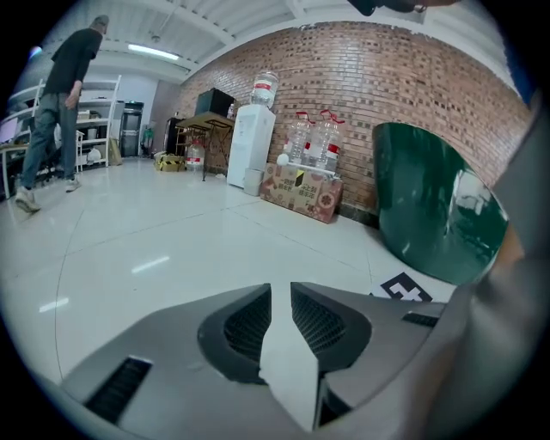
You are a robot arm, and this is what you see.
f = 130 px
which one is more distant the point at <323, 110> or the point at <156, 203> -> The point at <323, 110> is further away.
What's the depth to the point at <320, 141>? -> I'd say 889 mm.
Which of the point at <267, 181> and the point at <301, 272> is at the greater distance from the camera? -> The point at <267, 181> lies farther out.
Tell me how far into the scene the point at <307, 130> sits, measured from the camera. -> Looks like 961 mm.
